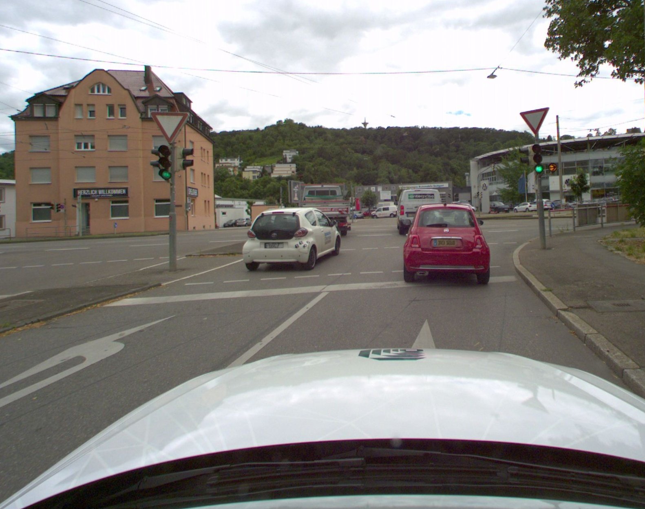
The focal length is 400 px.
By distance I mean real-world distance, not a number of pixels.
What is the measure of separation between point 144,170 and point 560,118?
51190 mm

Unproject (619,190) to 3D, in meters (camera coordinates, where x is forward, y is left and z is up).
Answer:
(9.04, -7.69, 1.58)

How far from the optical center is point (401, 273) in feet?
27.4

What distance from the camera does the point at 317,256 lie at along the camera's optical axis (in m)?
9.78

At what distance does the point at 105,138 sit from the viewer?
43.0 metres

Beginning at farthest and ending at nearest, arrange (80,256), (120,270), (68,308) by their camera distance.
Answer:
1. (80,256)
2. (120,270)
3. (68,308)

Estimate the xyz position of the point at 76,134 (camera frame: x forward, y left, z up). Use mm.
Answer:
(42819, 24124, 12054)

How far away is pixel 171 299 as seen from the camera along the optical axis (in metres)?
7.22

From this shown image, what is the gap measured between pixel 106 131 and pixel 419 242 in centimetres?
4452

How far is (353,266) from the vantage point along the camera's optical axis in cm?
938

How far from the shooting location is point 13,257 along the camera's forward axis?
15316 mm

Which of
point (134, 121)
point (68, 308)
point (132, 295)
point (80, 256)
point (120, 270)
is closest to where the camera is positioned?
point (68, 308)

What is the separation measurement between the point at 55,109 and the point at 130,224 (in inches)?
530

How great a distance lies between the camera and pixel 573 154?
6728 centimetres

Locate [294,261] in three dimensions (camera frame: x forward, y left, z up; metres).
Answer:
(8.95, 0.52, -0.12)

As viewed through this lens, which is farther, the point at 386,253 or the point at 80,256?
the point at 80,256

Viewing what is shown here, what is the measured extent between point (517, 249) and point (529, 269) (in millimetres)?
4184

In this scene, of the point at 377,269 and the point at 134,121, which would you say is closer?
the point at 377,269

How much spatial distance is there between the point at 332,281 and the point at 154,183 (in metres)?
40.6

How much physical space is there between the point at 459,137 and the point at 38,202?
4118 cm

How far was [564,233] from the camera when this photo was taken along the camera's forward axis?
14.1 meters

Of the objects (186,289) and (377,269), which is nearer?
(186,289)

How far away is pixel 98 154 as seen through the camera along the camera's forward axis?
43.1 metres
